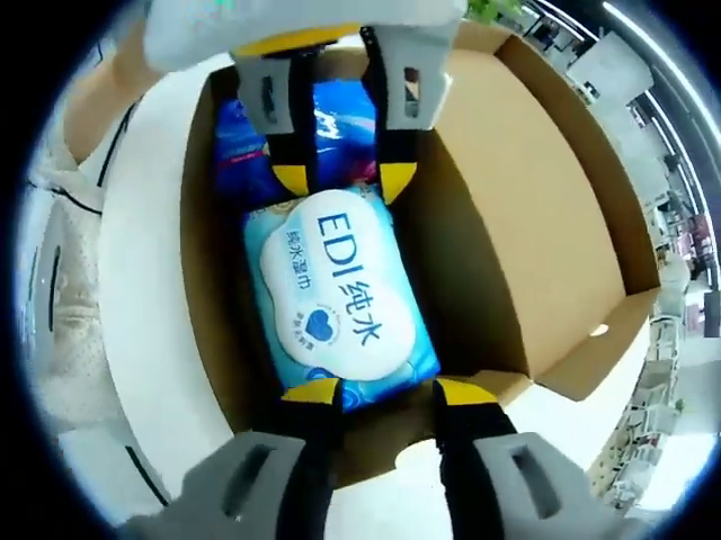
How far away does the point at (216, 306) sit from the point where this was shot? No need to be exact.

12 cm from the camera.

The point at (216, 306) from the point at (394, 101), distance? No need to be exact.

Around 15 cm.

I want to know how far the point at (359, 214) is from the camera. No need to be exact.

That's 14 cm.

